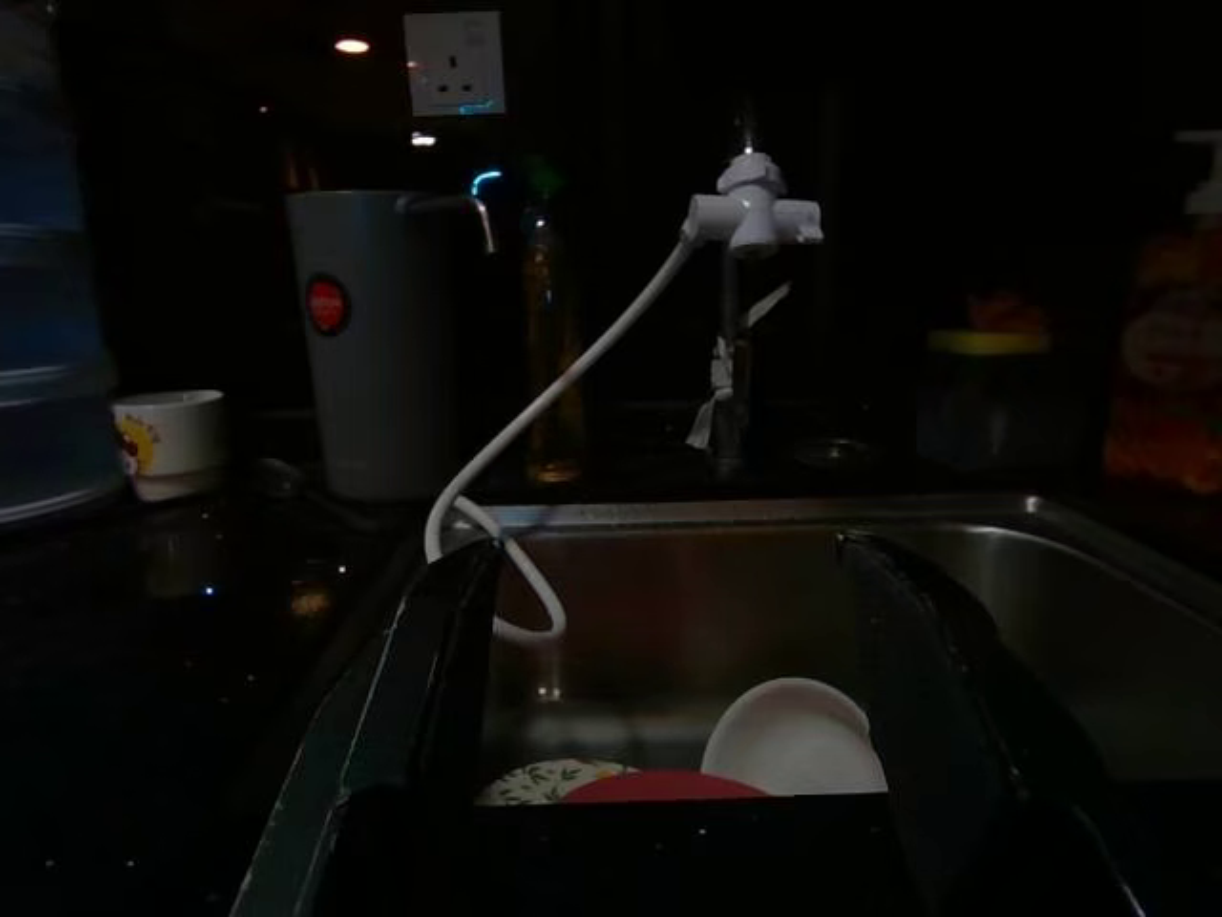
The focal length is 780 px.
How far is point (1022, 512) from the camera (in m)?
0.649
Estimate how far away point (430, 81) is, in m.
0.670
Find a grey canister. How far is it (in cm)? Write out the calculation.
Position in the image: (371, 258)
Edges: (370, 191), (375, 500)
Apparent size = sqrt((375 - 370)**2 + (500 - 191)**2) = 309 px
Real size ~ 23.3 cm
Depth = focal length * real size / apparent size = 780 * 23.3 / 309 = 58.8 cm
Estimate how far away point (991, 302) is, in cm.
65.7
